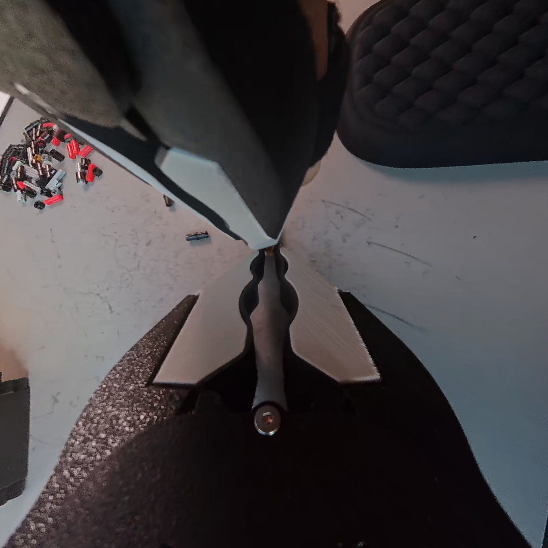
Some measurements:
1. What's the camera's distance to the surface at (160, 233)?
17.7 cm.
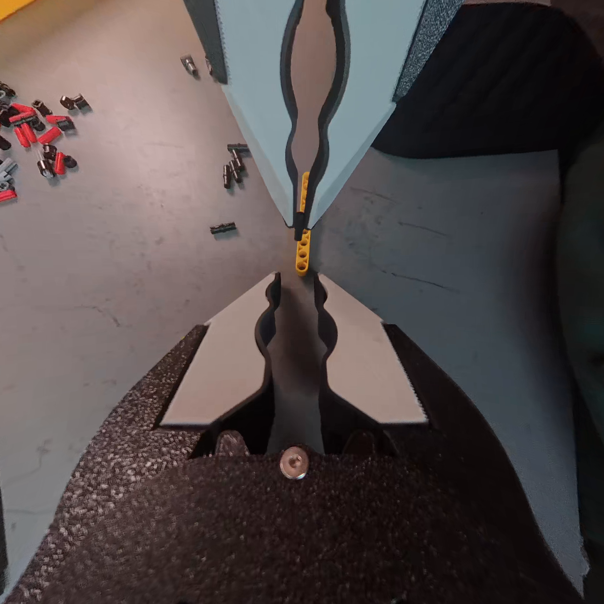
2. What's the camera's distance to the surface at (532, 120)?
17.0 cm.
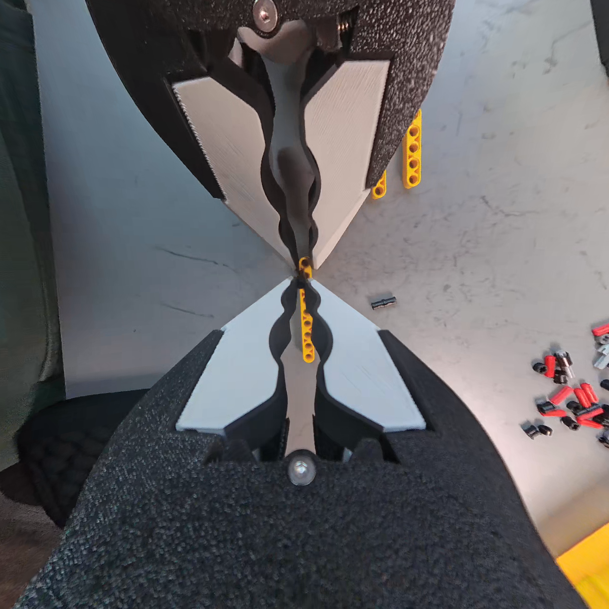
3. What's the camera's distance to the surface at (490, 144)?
14.7 cm.
